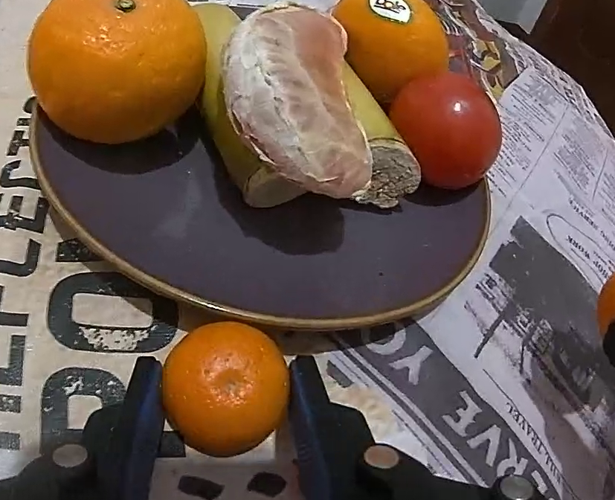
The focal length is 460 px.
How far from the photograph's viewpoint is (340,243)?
0.556 ft

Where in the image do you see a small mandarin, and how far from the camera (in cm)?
(225, 387), 10.5 cm

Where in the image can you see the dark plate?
(287, 257)

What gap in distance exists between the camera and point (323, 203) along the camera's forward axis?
179 mm

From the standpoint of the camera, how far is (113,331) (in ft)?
0.418

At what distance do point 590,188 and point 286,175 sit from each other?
24.0 cm

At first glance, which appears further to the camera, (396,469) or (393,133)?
(393,133)

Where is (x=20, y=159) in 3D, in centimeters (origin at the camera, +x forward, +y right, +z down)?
(15.1, -11.0, -3.6)

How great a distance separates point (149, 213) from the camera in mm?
147

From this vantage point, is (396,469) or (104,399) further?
(104,399)

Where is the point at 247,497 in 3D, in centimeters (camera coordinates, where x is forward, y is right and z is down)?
(11.2, -1.4, 6.8)

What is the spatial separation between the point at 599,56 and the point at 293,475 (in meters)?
2.176

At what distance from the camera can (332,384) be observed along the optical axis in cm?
13.8

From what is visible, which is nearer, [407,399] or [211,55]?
[407,399]

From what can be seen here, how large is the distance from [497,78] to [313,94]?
0.231 metres

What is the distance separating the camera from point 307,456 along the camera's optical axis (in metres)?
0.091

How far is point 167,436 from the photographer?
116mm

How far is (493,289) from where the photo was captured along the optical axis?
0.610ft

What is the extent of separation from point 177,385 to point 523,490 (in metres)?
0.082
